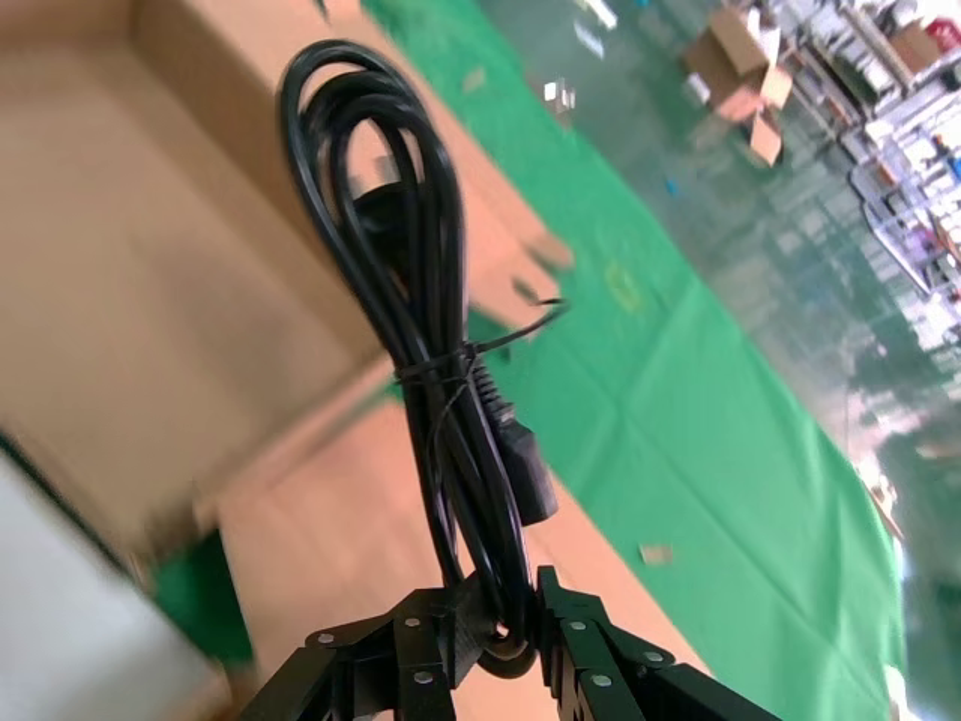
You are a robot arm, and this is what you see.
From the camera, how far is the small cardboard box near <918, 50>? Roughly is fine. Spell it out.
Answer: five hundred fifty-one centimetres
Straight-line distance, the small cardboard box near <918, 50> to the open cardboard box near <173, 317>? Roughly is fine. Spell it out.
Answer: seven hundred thirty-seven centimetres
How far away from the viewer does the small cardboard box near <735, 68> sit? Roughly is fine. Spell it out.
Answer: three hundred sixty-two centimetres
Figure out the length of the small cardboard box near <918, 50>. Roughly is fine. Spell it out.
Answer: forty-one centimetres
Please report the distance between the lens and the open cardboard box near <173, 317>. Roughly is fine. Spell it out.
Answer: twenty-seven centimetres
